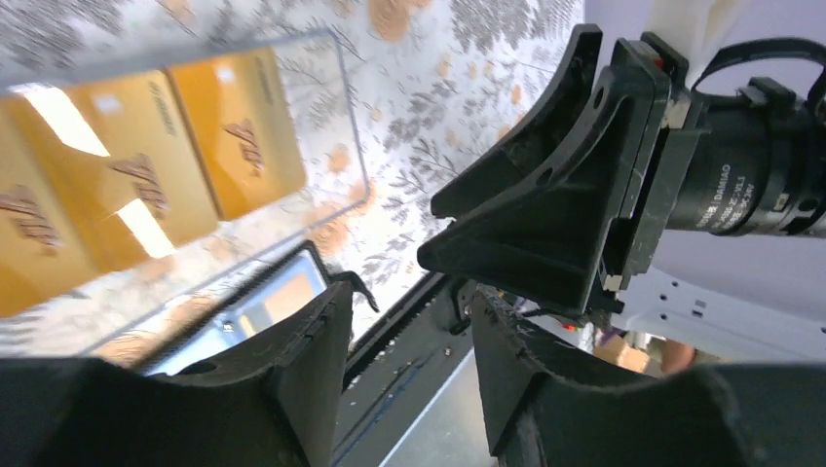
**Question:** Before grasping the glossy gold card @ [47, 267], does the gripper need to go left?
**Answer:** Yes

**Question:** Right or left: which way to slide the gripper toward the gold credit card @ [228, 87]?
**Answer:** Looks like left.

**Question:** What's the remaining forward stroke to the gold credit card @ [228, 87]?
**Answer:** Something like 12.0cm.

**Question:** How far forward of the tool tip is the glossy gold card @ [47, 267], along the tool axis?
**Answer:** Estimated 2.6cm.

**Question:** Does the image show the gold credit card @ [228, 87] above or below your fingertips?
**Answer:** The gold credit card @ [228, 87] appears above the fingertips in the image.

